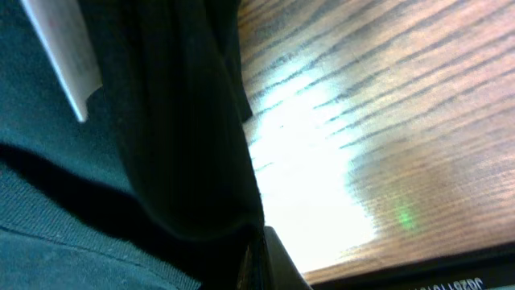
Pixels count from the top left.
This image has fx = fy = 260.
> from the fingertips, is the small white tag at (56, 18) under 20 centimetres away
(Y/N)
Y
